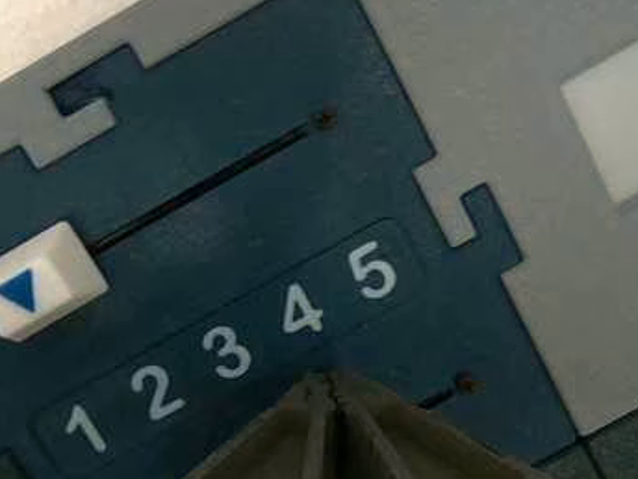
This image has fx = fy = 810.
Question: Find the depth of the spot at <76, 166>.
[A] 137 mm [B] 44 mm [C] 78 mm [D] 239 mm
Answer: [A]

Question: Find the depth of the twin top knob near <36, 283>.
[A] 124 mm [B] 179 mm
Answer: [A]

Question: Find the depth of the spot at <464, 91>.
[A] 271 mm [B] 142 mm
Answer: [B]

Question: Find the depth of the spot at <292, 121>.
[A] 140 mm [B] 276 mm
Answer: [A]

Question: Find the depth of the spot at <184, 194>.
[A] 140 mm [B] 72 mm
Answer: [A]

